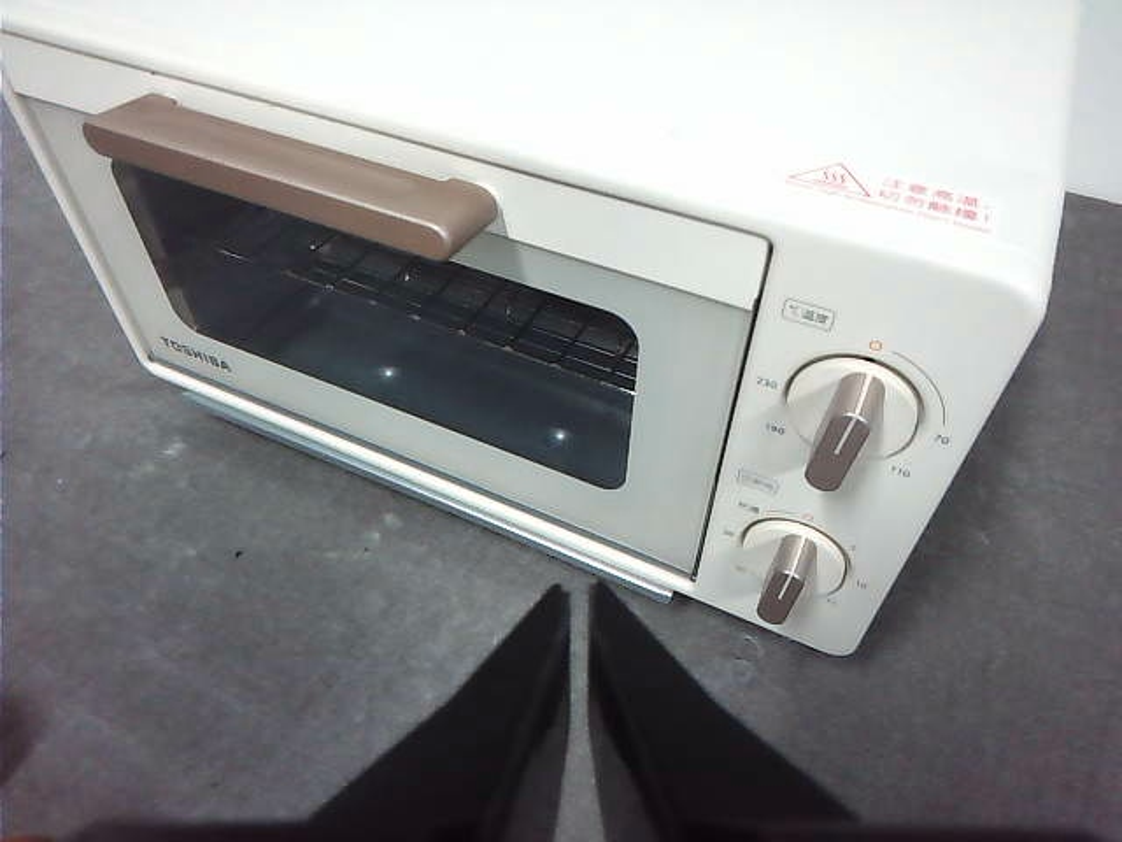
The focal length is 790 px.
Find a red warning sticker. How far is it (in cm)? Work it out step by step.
Pixel: (959, 209)
Edge pixels: (807, 170), (993, 216)
Size in the image = sqrt((993 - 807)**2 + (216 - 170)**2) = 192 px
Physical size ~ 4.6 cm
Distance = focal length * physical size / size in the image = 790 * 4.6 / 192 = 18.9 cm
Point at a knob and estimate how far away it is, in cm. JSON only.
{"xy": [851, 404], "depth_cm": 20.7}
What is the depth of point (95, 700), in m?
0.313
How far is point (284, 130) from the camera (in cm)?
24.4
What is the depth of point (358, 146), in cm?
23.7
